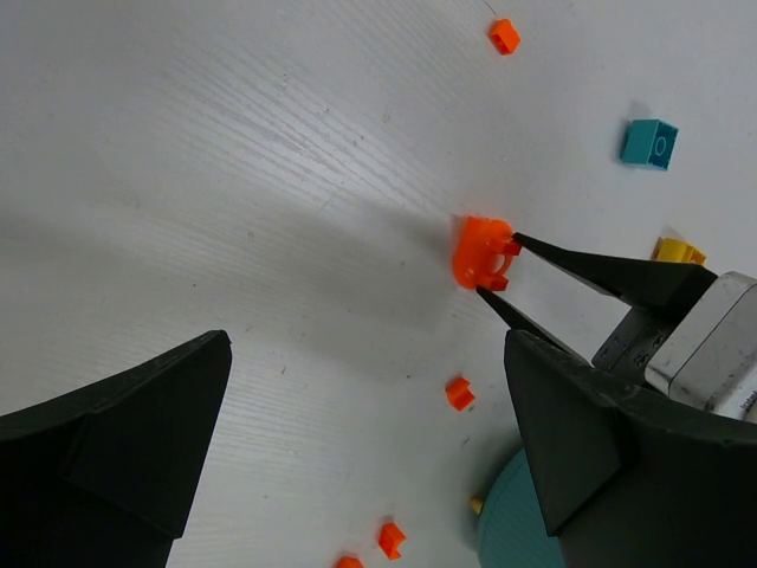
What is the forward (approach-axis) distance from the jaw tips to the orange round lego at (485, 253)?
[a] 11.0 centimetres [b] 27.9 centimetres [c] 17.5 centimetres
a
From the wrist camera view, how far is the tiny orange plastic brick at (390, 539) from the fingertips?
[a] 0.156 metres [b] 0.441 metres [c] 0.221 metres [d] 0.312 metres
c
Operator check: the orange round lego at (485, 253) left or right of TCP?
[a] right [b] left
a
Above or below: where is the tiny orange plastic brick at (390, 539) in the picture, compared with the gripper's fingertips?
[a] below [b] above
a
